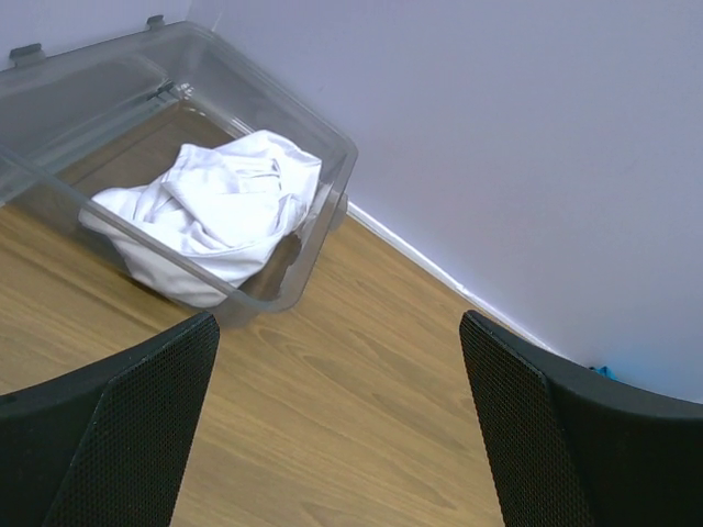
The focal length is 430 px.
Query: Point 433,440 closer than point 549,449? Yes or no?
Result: No.
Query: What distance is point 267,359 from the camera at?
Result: 0.444 meters.
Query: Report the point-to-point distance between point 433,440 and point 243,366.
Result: 0.249 meters.
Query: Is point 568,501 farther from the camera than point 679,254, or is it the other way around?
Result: Point 679,254.
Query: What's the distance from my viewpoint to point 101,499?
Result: 0.082 meters.
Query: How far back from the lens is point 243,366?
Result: 0.422 meters.
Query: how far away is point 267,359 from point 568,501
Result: 0.392 meters.
